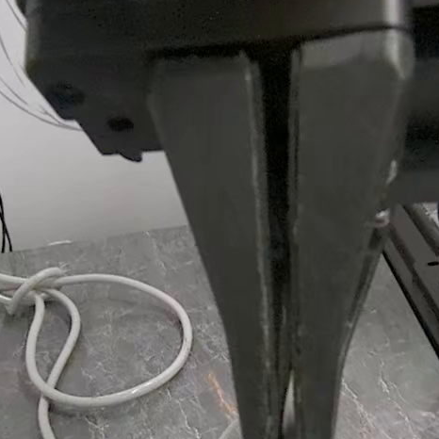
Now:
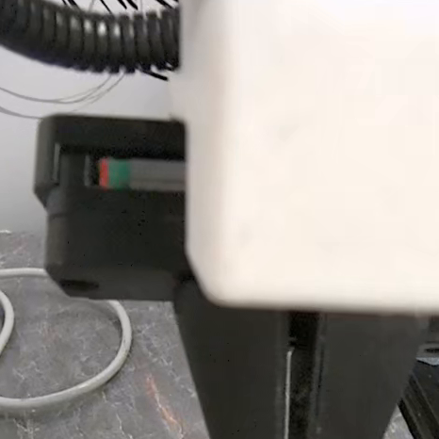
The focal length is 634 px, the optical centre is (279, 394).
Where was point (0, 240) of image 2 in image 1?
[62, 250]
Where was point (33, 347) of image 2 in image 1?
[99, 349]
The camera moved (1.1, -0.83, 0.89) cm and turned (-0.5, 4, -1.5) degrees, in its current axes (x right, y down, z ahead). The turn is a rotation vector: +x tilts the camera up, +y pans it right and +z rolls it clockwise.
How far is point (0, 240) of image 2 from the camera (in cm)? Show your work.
Same point in image 1: (62, 250)
Lens distortion: small, but non-square pixels can throw off triangulation
Depth by eye ≈ 60.6 cm
